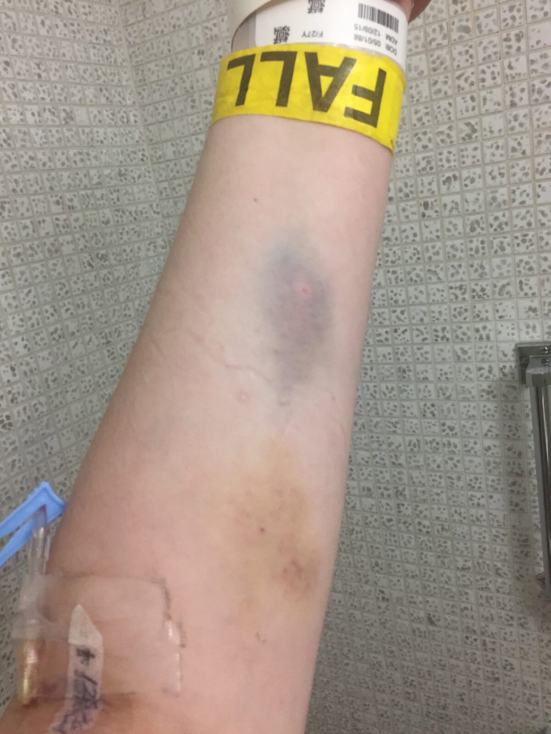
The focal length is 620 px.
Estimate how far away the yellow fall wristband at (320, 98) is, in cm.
21.7
